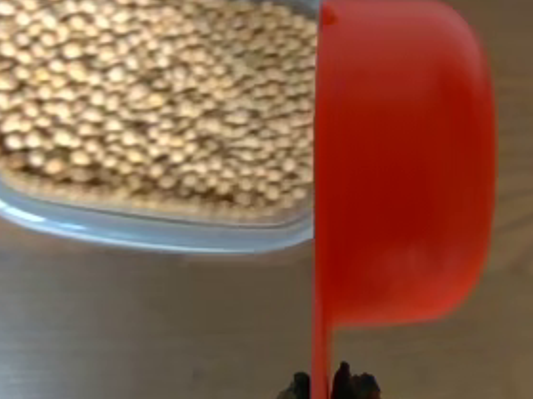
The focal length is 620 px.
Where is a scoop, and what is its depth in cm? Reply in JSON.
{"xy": [405, 159], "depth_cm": 9.3}
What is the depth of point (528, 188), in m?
0.40
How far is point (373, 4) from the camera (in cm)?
10.5
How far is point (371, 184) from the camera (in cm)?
9.2
